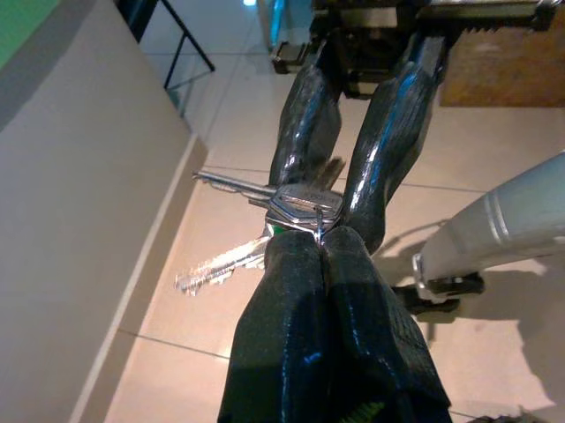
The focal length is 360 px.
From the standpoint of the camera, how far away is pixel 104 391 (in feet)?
2.763

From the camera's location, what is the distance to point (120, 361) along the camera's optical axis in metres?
0.879

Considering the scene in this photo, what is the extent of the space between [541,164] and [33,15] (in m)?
0.747

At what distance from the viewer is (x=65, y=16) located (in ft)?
2.055

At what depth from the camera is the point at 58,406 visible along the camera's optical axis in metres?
0.737

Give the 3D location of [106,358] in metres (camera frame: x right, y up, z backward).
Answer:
(-0.417, -0.336, -0.837)

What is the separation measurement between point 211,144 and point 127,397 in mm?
744

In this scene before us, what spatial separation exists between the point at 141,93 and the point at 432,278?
0.750 metres

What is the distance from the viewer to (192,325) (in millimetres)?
913

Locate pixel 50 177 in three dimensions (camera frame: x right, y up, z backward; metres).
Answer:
(-0.421, 0.067, -0.642)

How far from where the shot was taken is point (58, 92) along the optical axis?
0.632m

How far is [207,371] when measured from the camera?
2.819 feet

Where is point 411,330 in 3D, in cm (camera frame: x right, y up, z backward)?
(2.2, -2.0, -6.2)

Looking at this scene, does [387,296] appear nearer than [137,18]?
Yes

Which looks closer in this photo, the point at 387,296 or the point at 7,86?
the point at 387,296

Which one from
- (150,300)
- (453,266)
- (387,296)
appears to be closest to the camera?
(387,296)

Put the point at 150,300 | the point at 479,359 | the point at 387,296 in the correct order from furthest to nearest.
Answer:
the point at 150,300 → the point at 479,359 → the point at 387,296

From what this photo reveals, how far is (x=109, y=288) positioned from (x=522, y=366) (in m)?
0.935

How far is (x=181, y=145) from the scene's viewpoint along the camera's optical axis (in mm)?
1032

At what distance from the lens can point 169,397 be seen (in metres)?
0.847

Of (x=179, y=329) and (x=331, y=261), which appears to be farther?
(x=179, y=329)

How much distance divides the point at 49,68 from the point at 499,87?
1.075 meters

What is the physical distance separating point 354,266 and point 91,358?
915 mm
